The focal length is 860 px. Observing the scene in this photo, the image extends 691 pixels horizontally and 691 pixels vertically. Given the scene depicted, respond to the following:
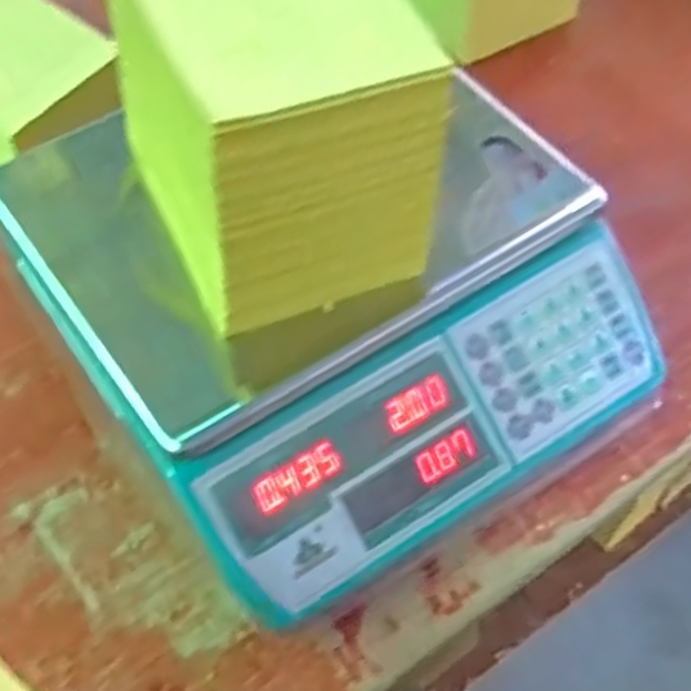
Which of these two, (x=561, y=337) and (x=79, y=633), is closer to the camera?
(x=79, y=633)

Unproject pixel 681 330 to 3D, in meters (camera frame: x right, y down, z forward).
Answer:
(0.224, -0.008, 0.603)

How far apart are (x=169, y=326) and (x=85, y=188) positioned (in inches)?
3.79

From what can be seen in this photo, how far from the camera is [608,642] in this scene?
4.531ft

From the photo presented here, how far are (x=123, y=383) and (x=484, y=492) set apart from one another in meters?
0.208

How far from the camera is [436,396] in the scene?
48.0 centimetres

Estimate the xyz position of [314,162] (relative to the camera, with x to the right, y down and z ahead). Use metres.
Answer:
(-0.015, -0.084, 0.403)

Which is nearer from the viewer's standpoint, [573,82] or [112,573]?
[112,573]

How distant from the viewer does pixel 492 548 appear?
1.653ft

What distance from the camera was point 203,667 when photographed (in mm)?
449

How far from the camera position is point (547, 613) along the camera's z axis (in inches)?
39.61

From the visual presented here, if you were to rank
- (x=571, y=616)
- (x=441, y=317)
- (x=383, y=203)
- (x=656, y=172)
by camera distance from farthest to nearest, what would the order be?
1. (x=571, y=616)
2. (x=656, y=172)
3. (x=441, y=317)
4. (x=383, y=203)

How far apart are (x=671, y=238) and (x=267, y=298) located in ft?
1.120

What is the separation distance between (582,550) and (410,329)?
0.676 m

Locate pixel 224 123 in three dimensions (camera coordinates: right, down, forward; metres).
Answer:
(-0.051, -0.093, 0.367)

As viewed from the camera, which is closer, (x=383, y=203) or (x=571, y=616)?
(x=383, y=203)

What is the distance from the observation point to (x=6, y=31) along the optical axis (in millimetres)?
627

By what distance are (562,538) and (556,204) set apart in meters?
0.191

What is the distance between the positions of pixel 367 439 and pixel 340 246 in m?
0.105

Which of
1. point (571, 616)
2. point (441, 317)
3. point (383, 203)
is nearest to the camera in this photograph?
point (383, 203)

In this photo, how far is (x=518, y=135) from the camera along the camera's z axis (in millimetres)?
540

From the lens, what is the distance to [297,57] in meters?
0.390

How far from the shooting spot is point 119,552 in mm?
481
